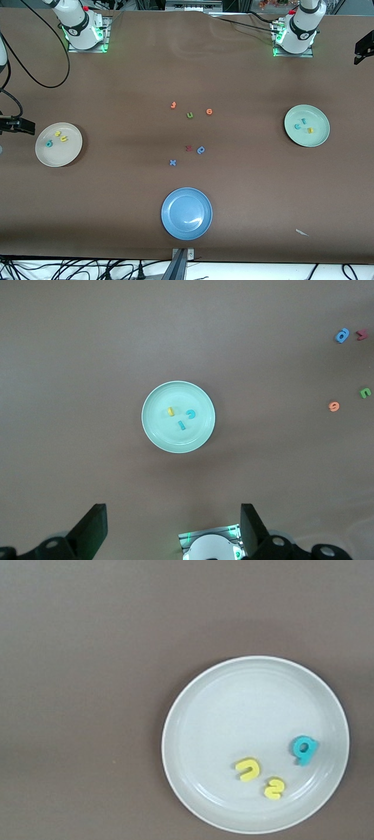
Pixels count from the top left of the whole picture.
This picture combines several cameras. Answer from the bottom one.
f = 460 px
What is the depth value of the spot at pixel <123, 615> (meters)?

About 0.476 m

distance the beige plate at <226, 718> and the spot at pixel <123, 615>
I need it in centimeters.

About 15.2 cm

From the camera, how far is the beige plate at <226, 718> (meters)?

About 0.492 m

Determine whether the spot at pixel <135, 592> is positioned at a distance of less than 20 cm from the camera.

No

